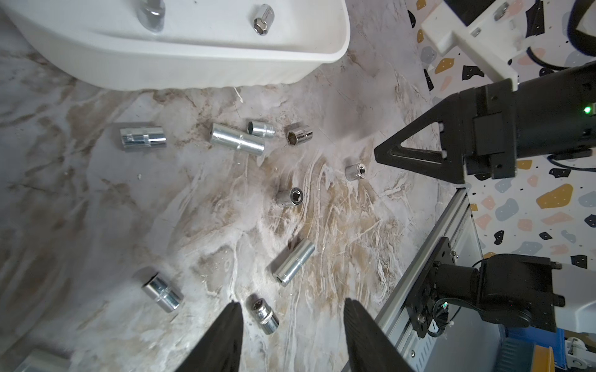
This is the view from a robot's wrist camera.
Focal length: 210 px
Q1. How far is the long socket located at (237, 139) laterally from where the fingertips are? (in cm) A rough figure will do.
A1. Left: 5 centimeters.

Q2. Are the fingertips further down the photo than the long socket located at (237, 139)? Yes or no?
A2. Yes.

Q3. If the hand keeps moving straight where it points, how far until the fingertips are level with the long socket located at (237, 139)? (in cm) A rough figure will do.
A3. 12 centimeters.

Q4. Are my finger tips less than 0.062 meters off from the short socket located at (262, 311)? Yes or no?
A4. No.

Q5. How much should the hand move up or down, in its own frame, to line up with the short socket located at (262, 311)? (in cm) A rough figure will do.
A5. Down: 8 centimeters.

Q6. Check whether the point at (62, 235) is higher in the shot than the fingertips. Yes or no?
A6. Yes.

